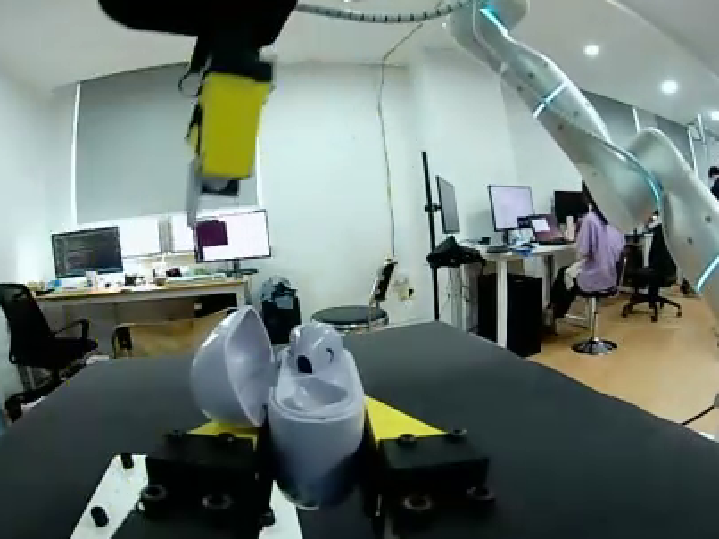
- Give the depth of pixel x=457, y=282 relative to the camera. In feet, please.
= 9
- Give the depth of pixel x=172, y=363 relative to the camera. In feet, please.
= 2
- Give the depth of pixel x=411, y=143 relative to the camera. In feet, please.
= 10
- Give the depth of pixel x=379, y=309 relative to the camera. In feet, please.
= 6
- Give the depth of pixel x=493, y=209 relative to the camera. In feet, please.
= 9
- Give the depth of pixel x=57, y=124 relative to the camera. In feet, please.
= 7
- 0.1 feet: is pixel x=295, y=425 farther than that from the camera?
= Yep
